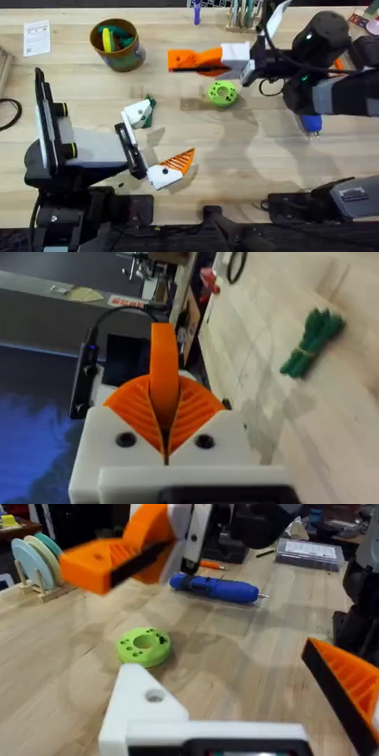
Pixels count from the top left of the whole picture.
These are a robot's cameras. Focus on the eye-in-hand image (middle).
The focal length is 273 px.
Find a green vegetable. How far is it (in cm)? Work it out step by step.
Location: (312, 341)
Endpoints: (296, 378), (330, 312)
Span in the image = √((330 - 296)² + (378 - 312)²) = 74 px
Actual span ≈ 8.9 cm
Depth = focal length · actual span / span in the image = 273 · 8.9 / 74 = 32.8 cm
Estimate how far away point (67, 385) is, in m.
3.084
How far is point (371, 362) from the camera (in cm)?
26.2
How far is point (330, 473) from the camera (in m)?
0.288
